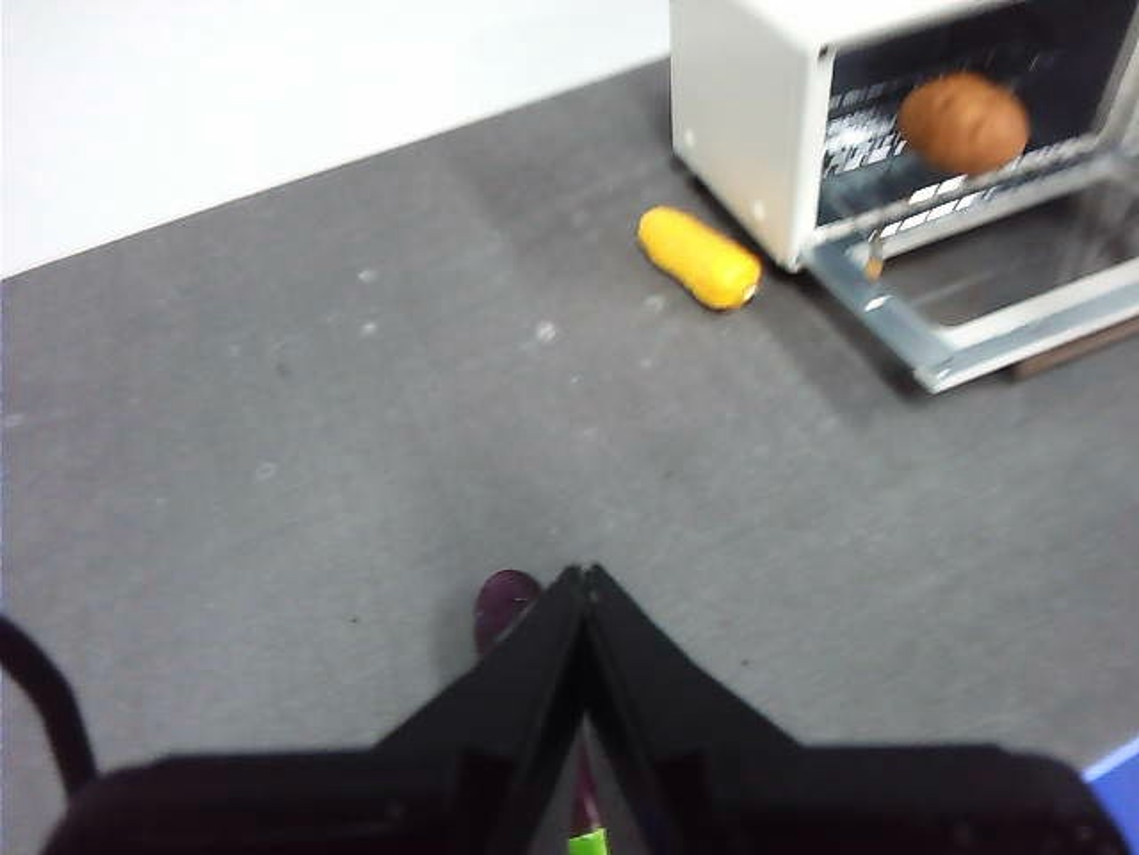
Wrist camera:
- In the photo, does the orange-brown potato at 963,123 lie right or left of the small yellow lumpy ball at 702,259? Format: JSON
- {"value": "right"}
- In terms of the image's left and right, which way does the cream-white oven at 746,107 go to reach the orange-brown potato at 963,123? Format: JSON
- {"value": "right"}
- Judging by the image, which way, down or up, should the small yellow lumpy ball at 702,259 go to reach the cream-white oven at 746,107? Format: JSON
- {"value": "up"}
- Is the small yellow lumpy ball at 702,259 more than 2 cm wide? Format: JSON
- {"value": true}
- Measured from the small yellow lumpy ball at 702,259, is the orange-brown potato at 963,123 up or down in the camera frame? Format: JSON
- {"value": "up"}
